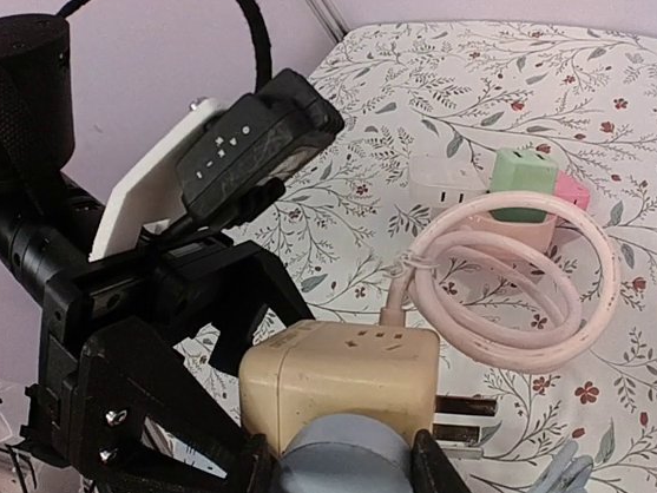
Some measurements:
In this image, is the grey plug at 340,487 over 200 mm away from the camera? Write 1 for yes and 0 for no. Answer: 0
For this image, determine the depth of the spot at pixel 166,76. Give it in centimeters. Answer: 55.3 cm.
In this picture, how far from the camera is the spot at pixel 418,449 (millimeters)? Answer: 81 mm.
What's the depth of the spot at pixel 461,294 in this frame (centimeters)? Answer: 32.5 cm.
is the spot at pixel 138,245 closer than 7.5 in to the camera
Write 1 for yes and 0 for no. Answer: 1
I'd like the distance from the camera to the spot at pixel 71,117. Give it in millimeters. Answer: 140 mm.
